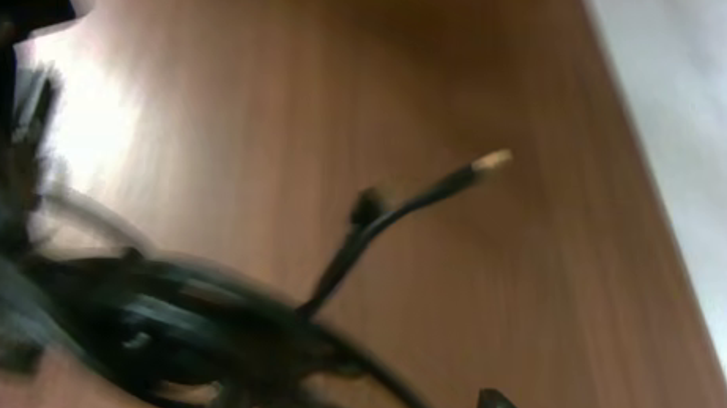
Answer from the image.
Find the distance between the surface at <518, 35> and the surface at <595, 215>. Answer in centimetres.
31.0 centimetres.
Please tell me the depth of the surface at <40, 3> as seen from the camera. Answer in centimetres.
17.1 centimetres.
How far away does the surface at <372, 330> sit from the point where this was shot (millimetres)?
506 millimetres.
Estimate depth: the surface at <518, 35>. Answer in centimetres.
76.9 centimetres.
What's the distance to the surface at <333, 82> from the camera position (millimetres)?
674 millimetres.
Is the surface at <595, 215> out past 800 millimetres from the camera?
No.
